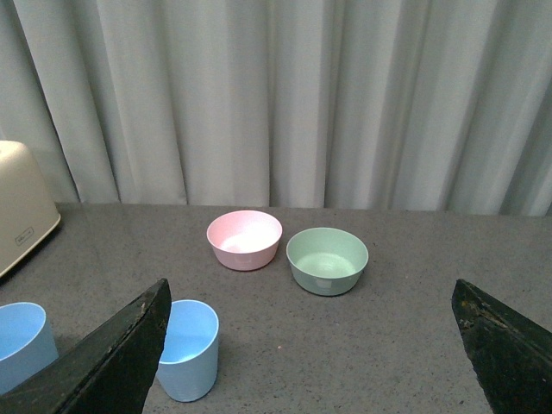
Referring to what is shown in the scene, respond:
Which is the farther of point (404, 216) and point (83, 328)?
point (404, 216)

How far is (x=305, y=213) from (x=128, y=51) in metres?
0.418

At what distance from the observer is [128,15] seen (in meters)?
0.520

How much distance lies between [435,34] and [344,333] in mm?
507

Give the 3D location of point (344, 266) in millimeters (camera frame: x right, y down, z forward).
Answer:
(105, 87, 533)

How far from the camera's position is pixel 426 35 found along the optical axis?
0.576 meters

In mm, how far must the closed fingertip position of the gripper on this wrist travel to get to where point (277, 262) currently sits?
456

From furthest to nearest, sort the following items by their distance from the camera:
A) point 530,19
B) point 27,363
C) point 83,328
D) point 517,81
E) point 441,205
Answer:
point 441,205 → point 517,81 → point 530,19 → point 83,328 → point 27,363

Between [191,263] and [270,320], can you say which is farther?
[191,263]

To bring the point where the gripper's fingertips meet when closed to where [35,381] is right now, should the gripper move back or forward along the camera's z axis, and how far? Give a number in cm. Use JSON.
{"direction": "back", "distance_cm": 3.8}

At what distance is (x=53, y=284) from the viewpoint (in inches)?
20.11

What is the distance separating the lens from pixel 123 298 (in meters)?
0.486

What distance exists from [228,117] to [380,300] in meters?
0.396

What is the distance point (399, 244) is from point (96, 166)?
58.8 cm

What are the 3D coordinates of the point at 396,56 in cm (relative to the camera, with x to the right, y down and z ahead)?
(19.9, -25.7, 56.6)

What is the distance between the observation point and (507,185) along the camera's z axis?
0.673m

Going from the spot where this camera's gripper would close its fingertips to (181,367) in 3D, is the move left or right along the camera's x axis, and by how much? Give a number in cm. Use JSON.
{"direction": "left", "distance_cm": 9.5}

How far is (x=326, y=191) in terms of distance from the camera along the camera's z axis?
724 millimetres

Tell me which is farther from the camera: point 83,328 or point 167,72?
point 167,72

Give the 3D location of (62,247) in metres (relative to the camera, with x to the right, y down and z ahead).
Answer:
(-0.371, 0.062, 0.590)

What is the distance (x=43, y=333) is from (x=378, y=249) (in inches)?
18.77

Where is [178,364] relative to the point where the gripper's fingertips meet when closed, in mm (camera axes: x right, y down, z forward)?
(-96, 116, 208)

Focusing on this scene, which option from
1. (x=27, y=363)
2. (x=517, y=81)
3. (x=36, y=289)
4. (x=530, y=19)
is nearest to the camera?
(x=27, y=363)

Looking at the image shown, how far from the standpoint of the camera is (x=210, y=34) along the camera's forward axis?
54.6 cm

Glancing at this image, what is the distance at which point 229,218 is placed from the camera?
596 mm

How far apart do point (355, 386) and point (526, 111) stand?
55.0 centimetres

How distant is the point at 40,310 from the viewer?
0.356 meters
